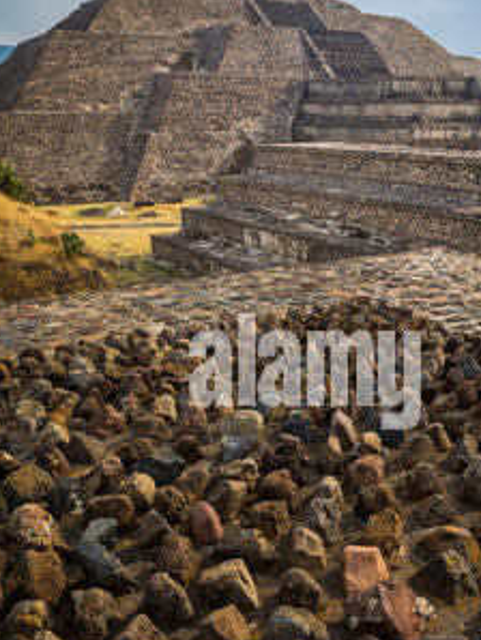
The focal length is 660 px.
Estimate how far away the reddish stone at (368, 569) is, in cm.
257.0
